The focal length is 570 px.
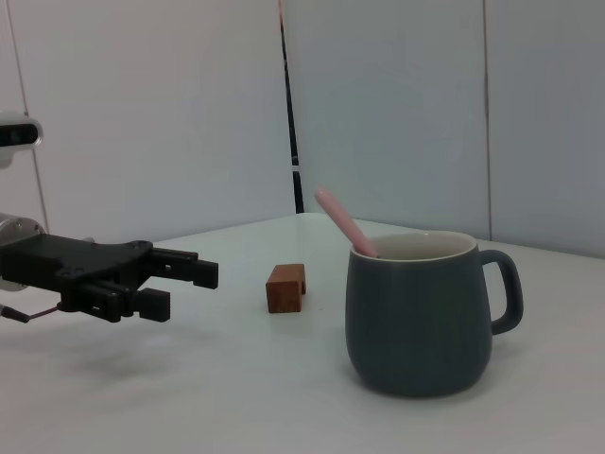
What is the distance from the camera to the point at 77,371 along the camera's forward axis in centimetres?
43.1

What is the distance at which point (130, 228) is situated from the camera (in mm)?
873

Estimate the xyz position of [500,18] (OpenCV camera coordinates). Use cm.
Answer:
(21.2, -23.2, 64.0)

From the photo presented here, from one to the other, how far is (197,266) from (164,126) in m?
0.48

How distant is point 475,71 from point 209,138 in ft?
1.41

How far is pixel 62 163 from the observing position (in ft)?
2.66

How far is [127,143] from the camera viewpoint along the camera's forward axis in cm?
85.1

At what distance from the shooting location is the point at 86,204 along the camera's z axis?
83.5cm

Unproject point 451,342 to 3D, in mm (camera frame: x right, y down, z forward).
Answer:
(83, 67, 336)

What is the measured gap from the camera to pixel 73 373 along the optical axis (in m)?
0.43

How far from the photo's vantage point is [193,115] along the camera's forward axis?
89.7cm

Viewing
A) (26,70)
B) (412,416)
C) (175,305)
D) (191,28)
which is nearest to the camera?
(412,416)

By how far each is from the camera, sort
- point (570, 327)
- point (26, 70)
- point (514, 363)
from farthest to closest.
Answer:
point (26, 70), point (570, 327), point (514, 363)

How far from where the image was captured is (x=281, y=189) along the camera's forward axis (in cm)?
100.0

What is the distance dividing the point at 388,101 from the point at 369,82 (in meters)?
0.04

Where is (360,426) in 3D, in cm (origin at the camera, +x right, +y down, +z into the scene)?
(2.9, 11.1, 32.4)

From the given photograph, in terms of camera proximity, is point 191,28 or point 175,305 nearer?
point 175,305

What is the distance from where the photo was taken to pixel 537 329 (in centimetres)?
43.7

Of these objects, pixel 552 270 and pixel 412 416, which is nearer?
pixel 412 416

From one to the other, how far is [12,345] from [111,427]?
202 mm

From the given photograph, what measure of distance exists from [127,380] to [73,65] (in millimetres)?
549

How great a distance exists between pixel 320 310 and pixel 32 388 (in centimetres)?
23.6
